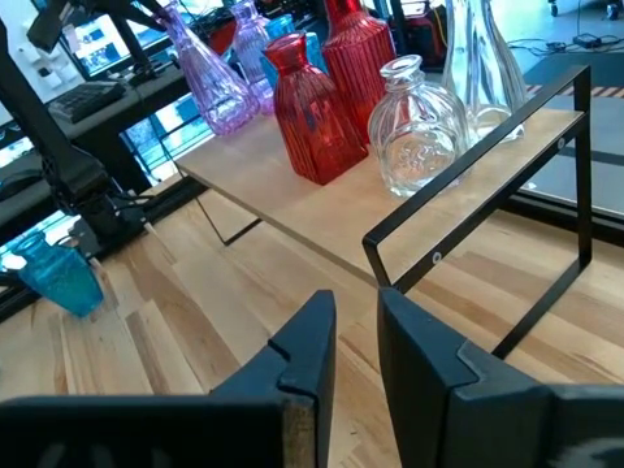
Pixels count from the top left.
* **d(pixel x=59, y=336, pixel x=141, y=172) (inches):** 24.7
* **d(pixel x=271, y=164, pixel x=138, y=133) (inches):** 34.9
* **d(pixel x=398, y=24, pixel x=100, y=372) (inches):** 130.8
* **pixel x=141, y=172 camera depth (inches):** 44.6
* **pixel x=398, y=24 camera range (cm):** 317.0
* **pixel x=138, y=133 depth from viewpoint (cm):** 116.5
